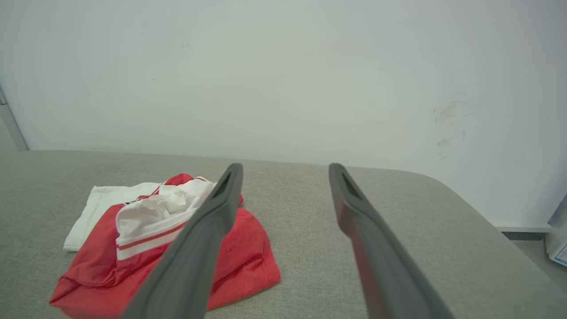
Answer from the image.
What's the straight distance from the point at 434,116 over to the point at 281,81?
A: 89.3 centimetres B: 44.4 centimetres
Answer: B
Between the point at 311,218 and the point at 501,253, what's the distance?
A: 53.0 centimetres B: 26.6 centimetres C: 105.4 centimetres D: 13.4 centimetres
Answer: B
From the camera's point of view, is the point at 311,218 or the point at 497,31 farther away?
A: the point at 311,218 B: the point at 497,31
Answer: B
